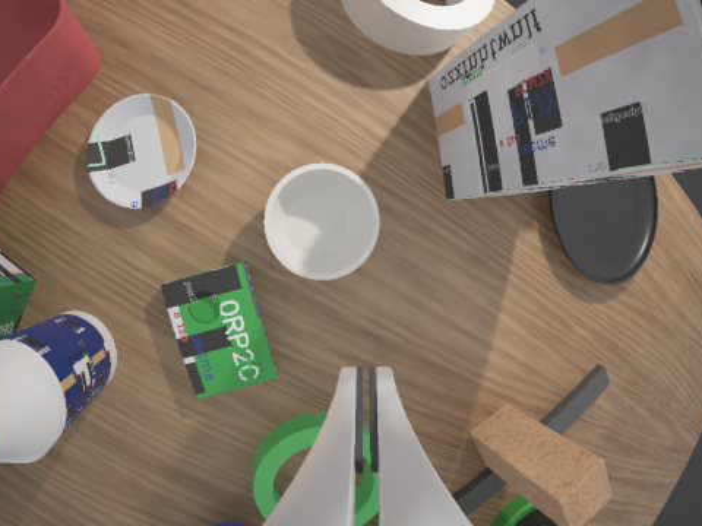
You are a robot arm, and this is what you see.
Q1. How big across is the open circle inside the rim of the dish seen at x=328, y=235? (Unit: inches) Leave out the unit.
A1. 2.6

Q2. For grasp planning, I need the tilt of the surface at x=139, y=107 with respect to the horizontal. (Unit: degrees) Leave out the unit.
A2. 42

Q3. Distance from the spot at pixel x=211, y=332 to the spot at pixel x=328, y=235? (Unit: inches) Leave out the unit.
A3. 4.0

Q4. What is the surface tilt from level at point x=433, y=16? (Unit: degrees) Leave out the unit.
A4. 0

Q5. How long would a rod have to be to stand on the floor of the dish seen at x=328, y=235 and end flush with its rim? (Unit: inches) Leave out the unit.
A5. 1.1

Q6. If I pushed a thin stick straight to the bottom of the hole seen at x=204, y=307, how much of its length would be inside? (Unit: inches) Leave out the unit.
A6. 0.2

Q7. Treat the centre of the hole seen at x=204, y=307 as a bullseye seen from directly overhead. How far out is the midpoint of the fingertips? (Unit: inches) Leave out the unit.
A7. 2.3

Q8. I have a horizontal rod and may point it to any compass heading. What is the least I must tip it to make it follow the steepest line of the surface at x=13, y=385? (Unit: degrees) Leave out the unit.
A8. 61

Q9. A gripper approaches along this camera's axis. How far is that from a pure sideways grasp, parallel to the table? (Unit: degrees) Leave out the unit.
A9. 75

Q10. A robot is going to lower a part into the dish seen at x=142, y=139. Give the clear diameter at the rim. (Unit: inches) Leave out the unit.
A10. 3.0

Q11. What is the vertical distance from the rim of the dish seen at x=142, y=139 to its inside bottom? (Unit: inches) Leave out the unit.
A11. 0.4

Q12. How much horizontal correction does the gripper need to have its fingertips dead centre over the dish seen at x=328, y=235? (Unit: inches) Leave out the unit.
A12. 2.0

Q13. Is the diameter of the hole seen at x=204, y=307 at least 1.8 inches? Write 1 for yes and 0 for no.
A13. 0

